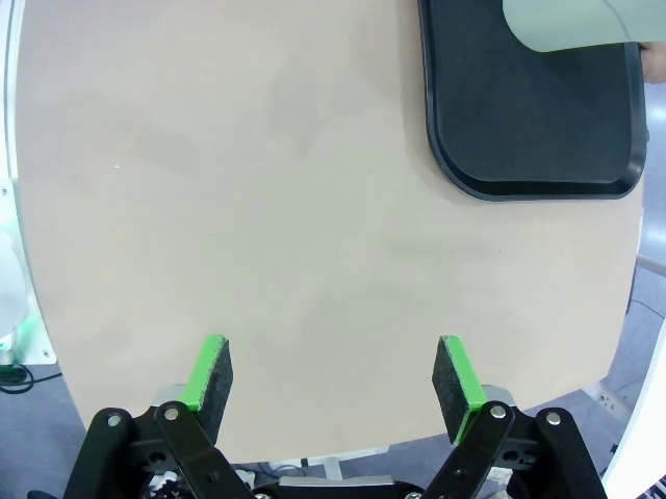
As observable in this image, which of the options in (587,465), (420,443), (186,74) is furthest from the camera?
(420,443)

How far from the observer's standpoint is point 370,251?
0.287 metres

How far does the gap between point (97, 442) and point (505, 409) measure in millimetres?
109

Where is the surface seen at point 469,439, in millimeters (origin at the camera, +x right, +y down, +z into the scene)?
(33, 44, 81)

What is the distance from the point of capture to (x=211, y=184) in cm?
25.5

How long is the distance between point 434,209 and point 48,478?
7.350ft

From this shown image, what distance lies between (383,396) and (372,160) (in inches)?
8.21

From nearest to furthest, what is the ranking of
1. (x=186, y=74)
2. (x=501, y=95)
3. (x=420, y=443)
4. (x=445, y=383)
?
1. (x=445, y=383)
2. (x=186, y=74)
3. (x=501, y=95)
4. (x=420, y=443)

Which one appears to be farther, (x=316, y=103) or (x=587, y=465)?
(x=316, y=103)

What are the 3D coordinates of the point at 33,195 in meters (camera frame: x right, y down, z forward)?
(-0.242, -0.050, 0.231)

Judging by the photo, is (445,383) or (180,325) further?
(180,325)

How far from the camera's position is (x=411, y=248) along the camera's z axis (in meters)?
0.292

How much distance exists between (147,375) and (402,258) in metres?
0.238

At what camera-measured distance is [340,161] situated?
26.5 centimetres

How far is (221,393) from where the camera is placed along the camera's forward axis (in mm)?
115

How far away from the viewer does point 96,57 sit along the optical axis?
0.213 meters

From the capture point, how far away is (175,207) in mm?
255

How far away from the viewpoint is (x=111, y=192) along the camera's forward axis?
244mm

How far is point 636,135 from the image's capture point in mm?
285

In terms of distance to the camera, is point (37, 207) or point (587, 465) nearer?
point (587, 465)

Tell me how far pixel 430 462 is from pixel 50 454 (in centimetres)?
182.8

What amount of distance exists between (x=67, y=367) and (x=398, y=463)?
1.524 metres

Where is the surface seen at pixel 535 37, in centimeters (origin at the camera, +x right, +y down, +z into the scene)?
(15.9, -17.4, 23.1)
